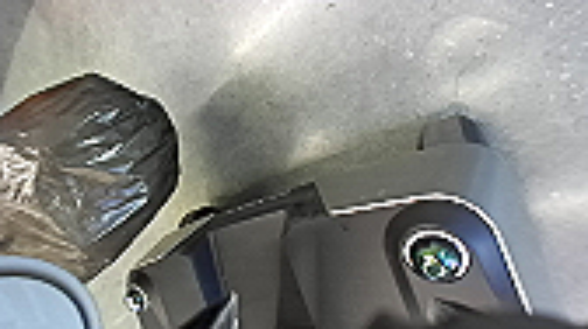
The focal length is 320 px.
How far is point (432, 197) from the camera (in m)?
0.291
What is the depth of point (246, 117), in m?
0.697
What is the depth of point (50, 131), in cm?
42.6
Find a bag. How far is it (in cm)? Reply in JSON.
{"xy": [113, 166], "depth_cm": 45.9}
